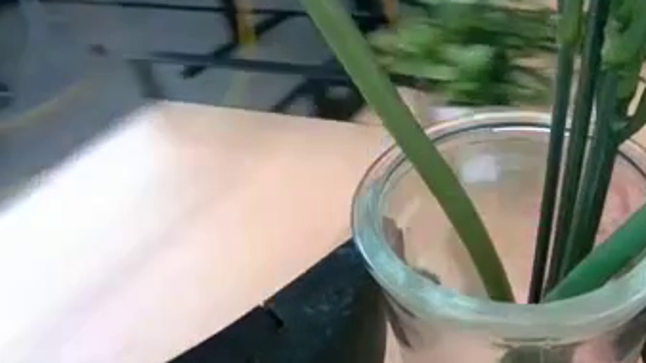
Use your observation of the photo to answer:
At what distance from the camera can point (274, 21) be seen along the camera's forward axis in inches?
130.88

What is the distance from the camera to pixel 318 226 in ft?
0.944

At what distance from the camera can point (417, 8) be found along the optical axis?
0.485 metres

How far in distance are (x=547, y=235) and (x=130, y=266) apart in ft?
0.784

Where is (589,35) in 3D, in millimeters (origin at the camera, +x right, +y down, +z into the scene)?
(36, -20, 78)

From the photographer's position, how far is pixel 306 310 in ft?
0.245

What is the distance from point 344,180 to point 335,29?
235 mm

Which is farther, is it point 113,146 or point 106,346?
point 113,146

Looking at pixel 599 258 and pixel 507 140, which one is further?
pixel 507 140

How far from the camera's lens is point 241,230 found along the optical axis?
0.298 meters

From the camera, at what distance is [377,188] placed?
0.097 metres

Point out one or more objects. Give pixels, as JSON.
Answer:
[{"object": "clear glass vase", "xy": [509, 258]}]

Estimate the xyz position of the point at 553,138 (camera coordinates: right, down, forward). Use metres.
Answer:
(0.035, -0.006, 0.089)

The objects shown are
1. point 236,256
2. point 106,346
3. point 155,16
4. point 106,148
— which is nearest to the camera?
point 106,346

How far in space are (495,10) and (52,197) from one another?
0.334 m

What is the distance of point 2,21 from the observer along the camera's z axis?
4.058 m

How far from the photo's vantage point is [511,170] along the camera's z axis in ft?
0.356

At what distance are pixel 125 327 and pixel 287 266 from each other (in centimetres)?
6.7
